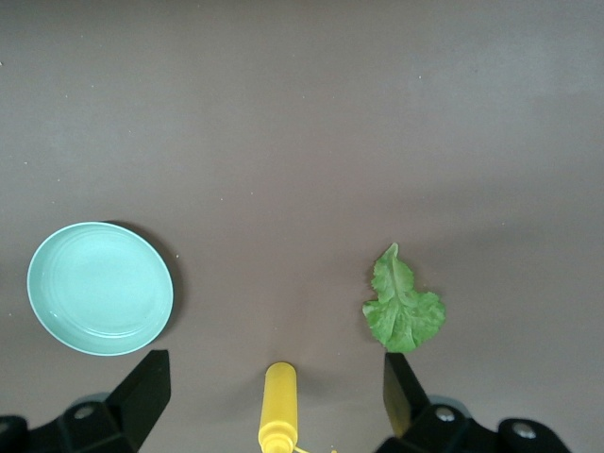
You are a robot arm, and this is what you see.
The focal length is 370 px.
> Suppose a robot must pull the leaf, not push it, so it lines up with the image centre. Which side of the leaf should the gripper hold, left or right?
Left
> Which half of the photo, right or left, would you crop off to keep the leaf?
Left
